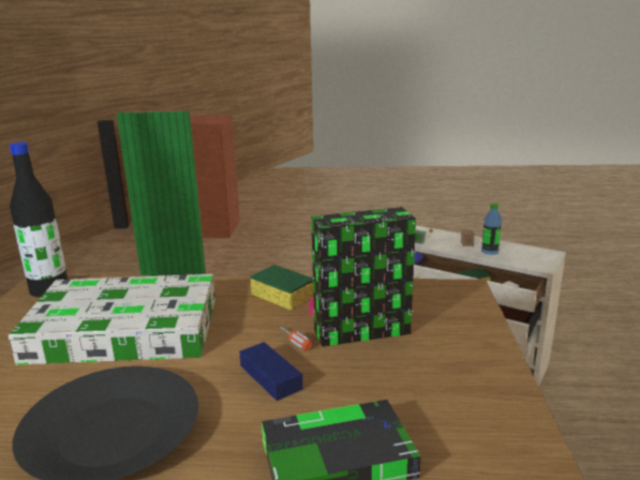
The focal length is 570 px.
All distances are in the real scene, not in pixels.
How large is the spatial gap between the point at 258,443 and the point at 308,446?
0.281 feet

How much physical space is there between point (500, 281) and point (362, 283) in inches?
54.78

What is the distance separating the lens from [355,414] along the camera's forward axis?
0.73 metres

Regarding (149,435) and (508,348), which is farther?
(508,348)

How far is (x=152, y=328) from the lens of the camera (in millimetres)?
890

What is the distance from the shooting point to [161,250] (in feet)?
7.56

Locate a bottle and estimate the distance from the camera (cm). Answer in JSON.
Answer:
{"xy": [34, 226], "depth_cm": 106.3}

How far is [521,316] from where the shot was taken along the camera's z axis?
207.1 cm

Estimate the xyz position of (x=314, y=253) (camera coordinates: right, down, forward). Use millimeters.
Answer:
(-9, 21, 913)

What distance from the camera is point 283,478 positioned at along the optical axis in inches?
24.77

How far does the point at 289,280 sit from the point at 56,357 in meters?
0.42

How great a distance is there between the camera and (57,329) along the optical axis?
0.89 meters

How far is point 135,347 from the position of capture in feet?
2.94

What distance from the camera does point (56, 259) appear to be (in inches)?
43.67

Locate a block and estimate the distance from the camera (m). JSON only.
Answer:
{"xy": [271, 371], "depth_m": 0.824}

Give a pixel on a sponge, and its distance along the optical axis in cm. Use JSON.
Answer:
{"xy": [282, 286], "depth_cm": 105.3}

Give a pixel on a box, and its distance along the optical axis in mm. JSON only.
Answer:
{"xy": [117, 320], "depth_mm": 913}

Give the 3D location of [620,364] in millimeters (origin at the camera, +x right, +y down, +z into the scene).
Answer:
(1204, 501, 2336)

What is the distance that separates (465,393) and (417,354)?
0.11 metres

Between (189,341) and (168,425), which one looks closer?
(168,425)
